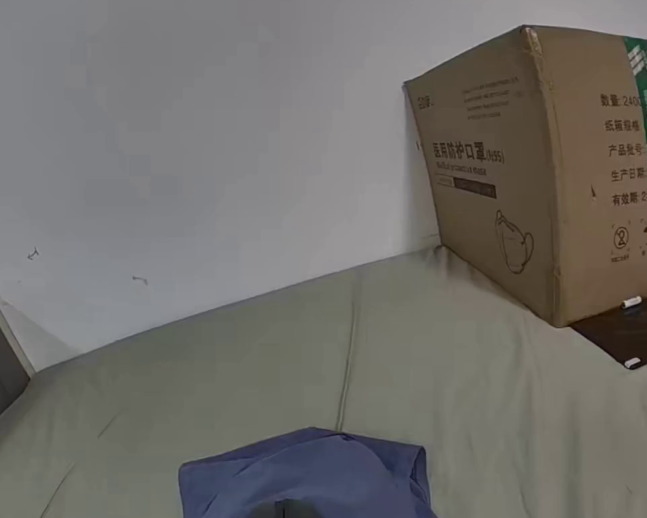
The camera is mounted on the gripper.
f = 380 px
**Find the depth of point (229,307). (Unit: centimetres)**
110.9 cm from the camera.

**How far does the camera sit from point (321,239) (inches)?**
Point (321,239) sits about 44.8 in away.

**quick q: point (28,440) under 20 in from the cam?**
no

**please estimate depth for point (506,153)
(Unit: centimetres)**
The camera is 65.7 cm from point (506,153).

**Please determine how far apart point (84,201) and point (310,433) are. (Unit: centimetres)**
Around 98.1 cm, point to point.

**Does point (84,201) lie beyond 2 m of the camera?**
no

